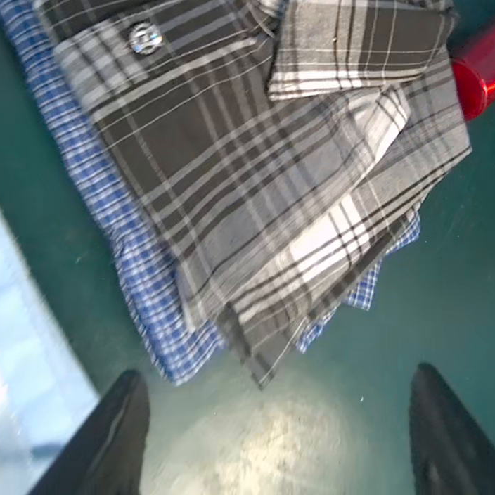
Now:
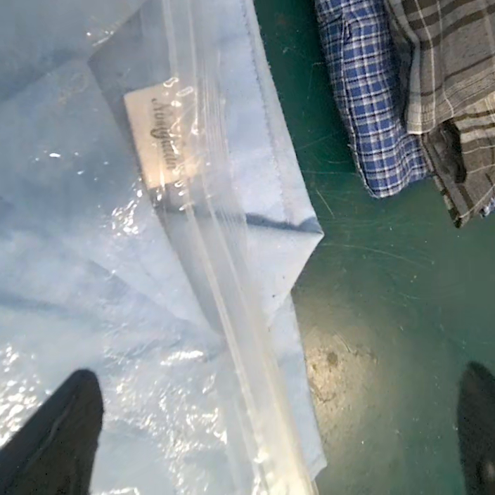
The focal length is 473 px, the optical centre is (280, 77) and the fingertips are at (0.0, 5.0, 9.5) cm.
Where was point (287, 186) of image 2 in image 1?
[77, 409]
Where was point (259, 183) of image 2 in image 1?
[46, 415]
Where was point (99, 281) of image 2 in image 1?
out of view
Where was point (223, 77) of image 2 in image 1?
out of view
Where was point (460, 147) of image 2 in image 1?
[240, 328]
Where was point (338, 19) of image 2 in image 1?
[112, 233]
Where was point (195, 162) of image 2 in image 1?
out of view
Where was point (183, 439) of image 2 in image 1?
out of view
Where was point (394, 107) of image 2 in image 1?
[175, 302]
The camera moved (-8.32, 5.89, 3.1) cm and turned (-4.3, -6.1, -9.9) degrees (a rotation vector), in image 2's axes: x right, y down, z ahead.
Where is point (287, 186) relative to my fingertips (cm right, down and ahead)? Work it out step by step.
Same point in image 1: (77, 409)
Lens distortion: small
With the camera's turn undone = (77, 409) rotated by (4.3, 6.1, 9.9) degrees = (96, 315)
Shift in x = 96 - 287 = -191 px
Pixels from centre = 96 - 280 = -184 px
Depth = (focal length · move right - pixels from centre · move ahead) / shift = (473 · (-8.32) - (-184) · 3.1) / (-191) = (-3935.36 - (-570.4)) / (-191) = -3364.96 / (-191) = 17.6 cm
Right of the camera ≈ 0.3 cm
Down from the camera ≈ 3.8 cm
From the fingertips = (right, down, depth) - fingertips = (0.3, 3.8, 17.6) - (0.0, 5.0, 9.5) = (0.3, -1.2, 8.1) cm
Would the fingertips close on that exact spot? no
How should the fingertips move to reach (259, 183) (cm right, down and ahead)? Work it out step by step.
Same point in image 1: (46, 415)
Lens distortion: small
With the camera's turn undone = (46, 415) rotated by (4.3, 6.1, 9.9) degrees = (68, 313)
Shift in x = 68 - 259 = -191 px
Pixels from centre = 68 - 280 = -212 px
Depth = (focal length · move right - pixels from centre · move ahead) / shift = (473 · (-8.32) - (-212) · 3.1) / (-191) = (-3935.36 - (-657.2)) / (-191) = -3278.16 / (-191) = 17.2 cm
Right of the camera ≈ -0.8 cm
Down from the camera ≈ 3.6 cm
From the fingertips = (right, down, depth) - fingertips = (-0.8, 3.6, 17.2) - (0.0, 5.0, 9.5) = (-0.8, -1.4, 7.7) cm
Would the fingertips close on that exact spot? no
